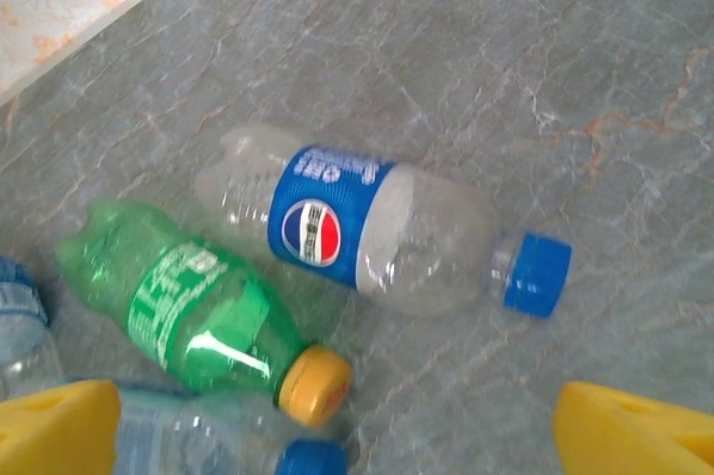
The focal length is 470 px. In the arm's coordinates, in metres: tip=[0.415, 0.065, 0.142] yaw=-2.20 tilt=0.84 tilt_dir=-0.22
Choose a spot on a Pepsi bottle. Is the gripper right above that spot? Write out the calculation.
Pepsi bottle: at (362, 230)
Where the gripper would land: (454, 385)
Gap right in the picture ≈ -0.019 m
Gap up in the picture ≈ 0.057 m
Picture right, in the arm's axes = (cos(yaw), sin(yaw)) = (cos(-2.20), sin(-2.20)) = (-0.589, -0.808)
Picture up, in the arm's axes = (-sin(yaw), cos(yaw)) = (0.808, -0.589)
Move = gap right * picture right + gap up * picture up = -0.019 * (-0.589, -0.808) + 0.057 * (0.808, -0.589) = (0.057, -0.018) m
Goal = tip + move = (0.415, 0.065) + (0.057, -0.018) = (0.472, 0.047) m
Length of the move = sqrt(0.057^2 + (-0.018)^2) = 0.060 m
Lined up (within 0.02 m)? 0.060 >= 0.02, so no
